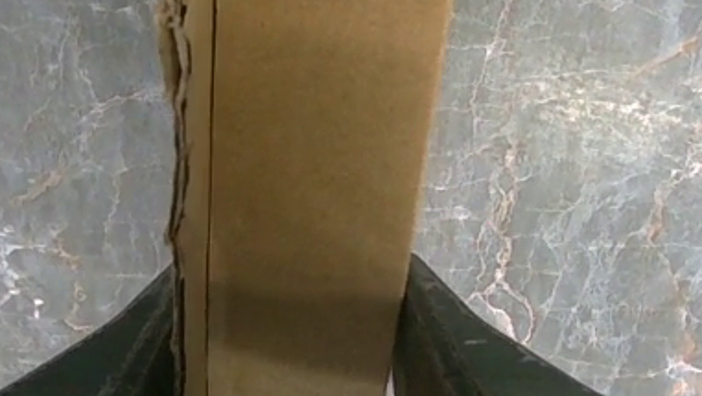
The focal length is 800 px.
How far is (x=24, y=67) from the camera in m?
0.25

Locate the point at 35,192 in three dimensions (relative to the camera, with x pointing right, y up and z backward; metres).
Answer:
(-0.109, 0.002, -0.269)

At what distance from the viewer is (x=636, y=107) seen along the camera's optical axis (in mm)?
237

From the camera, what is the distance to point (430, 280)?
0.404ft

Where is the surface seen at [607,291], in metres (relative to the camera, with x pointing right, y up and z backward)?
(0.083, -0.030, -0.267)

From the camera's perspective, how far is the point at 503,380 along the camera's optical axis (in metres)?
0.09

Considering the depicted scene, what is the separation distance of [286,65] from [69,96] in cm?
17.2

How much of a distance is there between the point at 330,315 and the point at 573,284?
165mm

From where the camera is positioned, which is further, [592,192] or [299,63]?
[592,192]

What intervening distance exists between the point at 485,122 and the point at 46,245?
0.16m

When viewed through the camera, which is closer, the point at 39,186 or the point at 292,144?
the point at 292,144

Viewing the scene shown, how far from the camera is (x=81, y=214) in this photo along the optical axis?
0.891 ft

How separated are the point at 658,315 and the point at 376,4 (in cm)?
20.7

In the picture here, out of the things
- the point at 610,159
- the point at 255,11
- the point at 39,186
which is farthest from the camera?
the point at 39,186

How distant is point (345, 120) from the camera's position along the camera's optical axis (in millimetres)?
105

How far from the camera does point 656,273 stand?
262 millimetres

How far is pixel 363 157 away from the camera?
0.11 meters

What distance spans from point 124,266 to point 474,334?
0.667ft

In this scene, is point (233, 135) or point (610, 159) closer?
point (233, 135)

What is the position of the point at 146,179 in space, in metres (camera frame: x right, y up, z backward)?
(-0.069, 0.006, -0.263)

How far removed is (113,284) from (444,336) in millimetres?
209

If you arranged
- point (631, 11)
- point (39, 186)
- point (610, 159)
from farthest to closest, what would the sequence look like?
point (39, 186)
point (610, 159)
point (631, 11)

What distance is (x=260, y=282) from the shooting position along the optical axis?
11.7 cm
